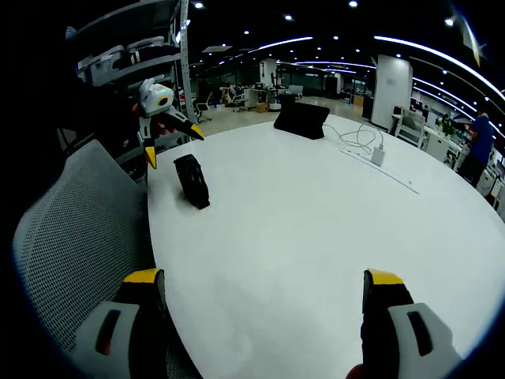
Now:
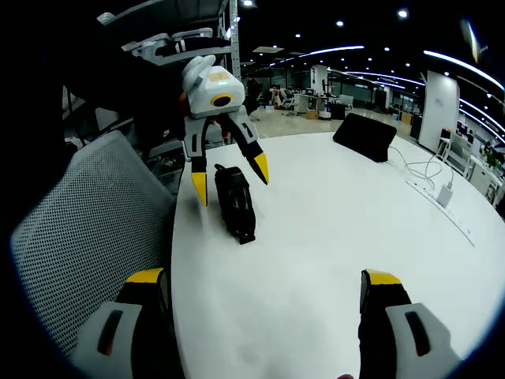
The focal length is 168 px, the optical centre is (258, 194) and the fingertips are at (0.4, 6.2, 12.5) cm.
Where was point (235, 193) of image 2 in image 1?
[190, 168]
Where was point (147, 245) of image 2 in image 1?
[130, 244]
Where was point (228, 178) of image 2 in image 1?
[184, 161]
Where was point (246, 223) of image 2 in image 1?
[201, 194]
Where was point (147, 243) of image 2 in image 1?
[130, 242]
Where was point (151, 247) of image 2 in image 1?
[133, 245]
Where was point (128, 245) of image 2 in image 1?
[114, 244]
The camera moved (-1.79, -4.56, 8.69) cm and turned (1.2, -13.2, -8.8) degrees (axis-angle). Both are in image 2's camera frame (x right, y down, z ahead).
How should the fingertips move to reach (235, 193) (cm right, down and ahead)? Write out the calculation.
Same point in image 1: (190, 168)
Lens distortion: too large to triangulate
Estimated depth ≈ 22.4 cm
Right of the camera = (x − centre x) × depth / focal length = (235 − 258) × 22.4 / 168 = -3.1 cm
Down from the camera = (y − centre y) × depth / focal length = (193 − 194) × 22.4 / 168 = -0.1 cm
Offset = (right, down, depth) − fingertips = (-3.1, -0.1, 22.4) − (0.4, 6.2, 12.5) = (-3.5, -6.3, 9.9) cm
Would the fingertips close on that exact spot? no
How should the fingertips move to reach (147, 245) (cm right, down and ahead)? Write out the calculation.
Same point in image 1: (130, 244)
Lens distortion: too large to triangulate
Estimated depth ≈ 20.7 cm
Right of the camera ≈ -16.9 cm
Down from the camera ≈ 7.9 cm
Offset = (right, down, depth) − fingertips = (-16.9, 7.9, 20.7) − (0.4, 6.2, 12.5) = (-17.3, 1.7, 8.2) cm
Would the fingertips close on that exact spot? no
